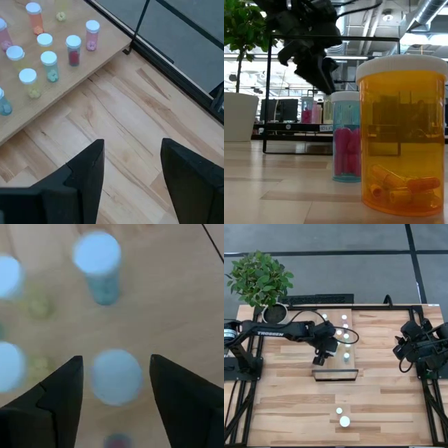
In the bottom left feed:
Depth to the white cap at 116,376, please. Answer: 10.5 cm
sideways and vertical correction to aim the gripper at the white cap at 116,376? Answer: 0.1 cm left, then 0.3 cm down
